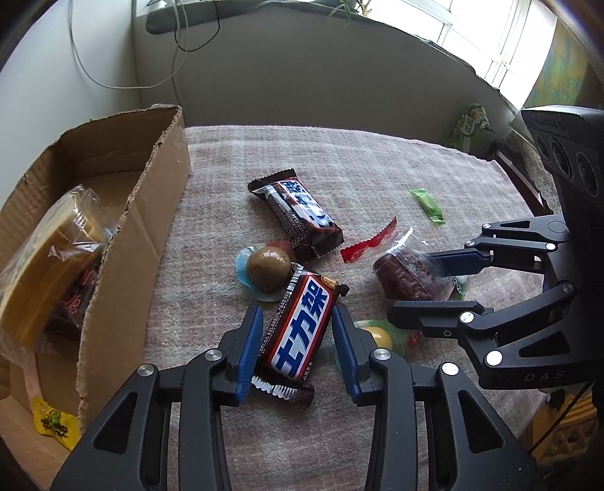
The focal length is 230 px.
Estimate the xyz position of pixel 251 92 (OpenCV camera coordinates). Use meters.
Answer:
(-0.124, -0.428, 0.512)

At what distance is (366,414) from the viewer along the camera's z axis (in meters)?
0.104

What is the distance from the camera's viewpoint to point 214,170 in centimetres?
19.0

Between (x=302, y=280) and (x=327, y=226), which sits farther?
(x=327, y=226)

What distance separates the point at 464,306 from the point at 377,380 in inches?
2.40

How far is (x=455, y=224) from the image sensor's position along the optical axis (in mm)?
208

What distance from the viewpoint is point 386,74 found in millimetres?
514

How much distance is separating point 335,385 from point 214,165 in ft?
0.650

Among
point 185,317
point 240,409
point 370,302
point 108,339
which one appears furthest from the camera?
point 370,302

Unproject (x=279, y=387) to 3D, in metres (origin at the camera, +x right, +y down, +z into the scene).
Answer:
(-0.009, 0.065, 0.097)

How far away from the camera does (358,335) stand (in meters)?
0.090

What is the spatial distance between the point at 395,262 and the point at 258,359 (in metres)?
0.094

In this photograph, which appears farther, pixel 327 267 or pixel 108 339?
pixel 327 267

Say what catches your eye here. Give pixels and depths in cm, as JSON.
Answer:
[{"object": "cardboard box", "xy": [151, 212], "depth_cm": 10.9}]

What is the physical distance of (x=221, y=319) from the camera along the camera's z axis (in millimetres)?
125

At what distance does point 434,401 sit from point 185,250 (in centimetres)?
16.0

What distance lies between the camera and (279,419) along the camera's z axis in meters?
0.098

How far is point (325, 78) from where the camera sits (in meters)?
0.512
